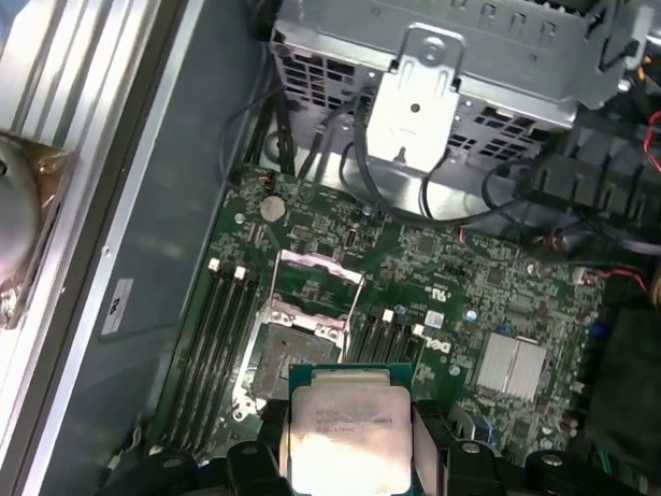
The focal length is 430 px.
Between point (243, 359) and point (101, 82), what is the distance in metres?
0.27

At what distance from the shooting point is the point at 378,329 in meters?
0.32

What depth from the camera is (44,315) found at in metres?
0.36

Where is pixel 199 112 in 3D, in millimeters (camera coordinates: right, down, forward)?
(-74, -76, 240)

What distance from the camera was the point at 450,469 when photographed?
10.0 centimetres

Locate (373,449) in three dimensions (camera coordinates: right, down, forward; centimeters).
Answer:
(1.5, 7.1, 15.0)

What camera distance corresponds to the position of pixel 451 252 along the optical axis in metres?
0.33

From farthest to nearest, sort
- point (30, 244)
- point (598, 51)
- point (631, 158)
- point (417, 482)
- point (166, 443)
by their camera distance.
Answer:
point (30, 244) → point (166, 443) → point (631, 158) → point (598, 51) → point (417, 482)

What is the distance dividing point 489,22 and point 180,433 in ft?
1.17

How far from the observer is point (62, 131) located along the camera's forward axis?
0.37 meters

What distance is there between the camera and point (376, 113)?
10.15 inches

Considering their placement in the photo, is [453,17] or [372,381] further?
[453,17]

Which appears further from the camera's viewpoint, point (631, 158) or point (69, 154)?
point (69, 154)

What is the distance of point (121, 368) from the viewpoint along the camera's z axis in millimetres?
253

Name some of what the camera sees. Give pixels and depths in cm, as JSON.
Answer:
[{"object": "green motherboard", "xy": [459, 293], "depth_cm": 33.1}, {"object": "cpu cover", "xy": [320, 274], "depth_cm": 33.3}, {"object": "metal drive cage", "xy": [437, 66], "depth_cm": 26.0}]

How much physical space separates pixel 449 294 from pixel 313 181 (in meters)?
0.14

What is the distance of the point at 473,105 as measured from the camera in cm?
27.0

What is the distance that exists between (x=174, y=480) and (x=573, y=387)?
322 mm
